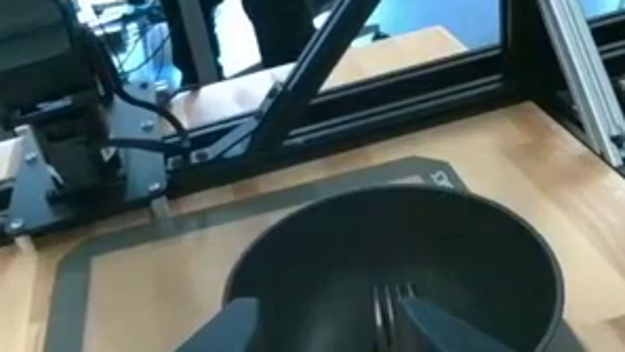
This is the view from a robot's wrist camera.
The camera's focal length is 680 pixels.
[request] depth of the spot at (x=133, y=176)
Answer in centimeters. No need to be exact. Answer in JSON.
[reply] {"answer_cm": 53}
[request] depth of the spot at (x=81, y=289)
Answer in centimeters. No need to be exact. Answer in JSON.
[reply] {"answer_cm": 46}
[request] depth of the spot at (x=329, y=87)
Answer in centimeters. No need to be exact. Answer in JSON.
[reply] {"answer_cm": 64}
